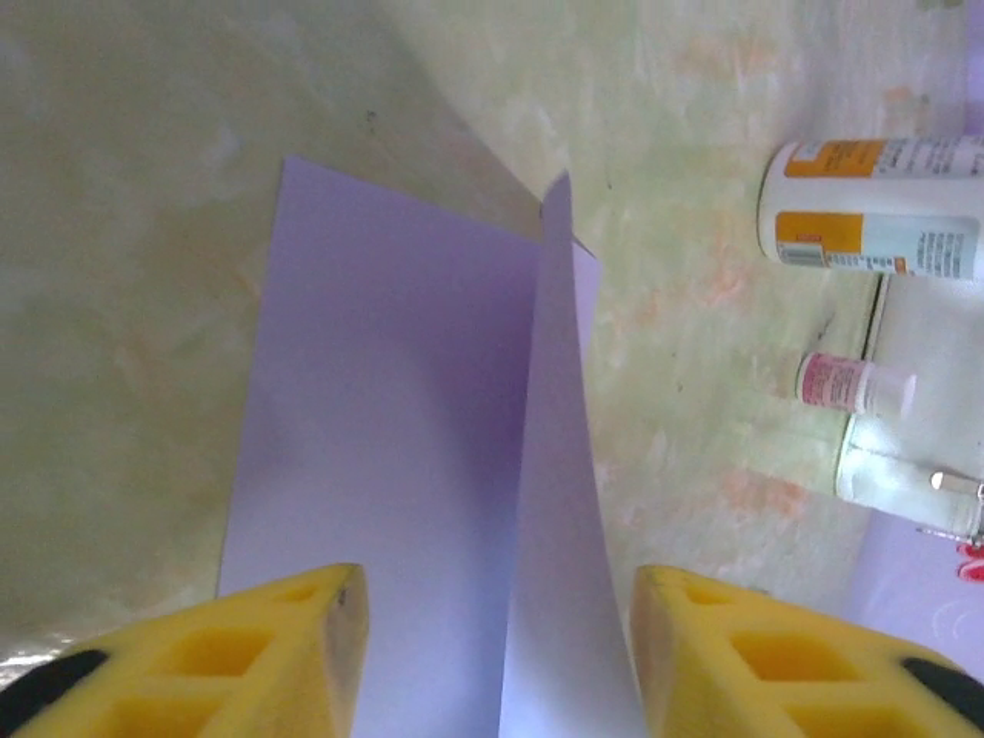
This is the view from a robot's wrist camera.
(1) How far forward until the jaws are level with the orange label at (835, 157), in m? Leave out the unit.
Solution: 0.173
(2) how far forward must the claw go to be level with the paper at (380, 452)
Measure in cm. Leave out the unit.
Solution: 3.4
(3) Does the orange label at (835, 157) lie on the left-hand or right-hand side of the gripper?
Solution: right
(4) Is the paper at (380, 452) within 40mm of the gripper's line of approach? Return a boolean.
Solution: True
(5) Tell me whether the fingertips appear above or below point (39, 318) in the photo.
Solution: Below
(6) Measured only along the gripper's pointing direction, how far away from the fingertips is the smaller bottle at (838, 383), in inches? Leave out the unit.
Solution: 8.2
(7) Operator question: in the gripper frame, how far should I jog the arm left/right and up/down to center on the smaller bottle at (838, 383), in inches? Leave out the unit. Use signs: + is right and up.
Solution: (+7.0, -3.5)
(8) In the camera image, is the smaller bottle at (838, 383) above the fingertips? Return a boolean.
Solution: True
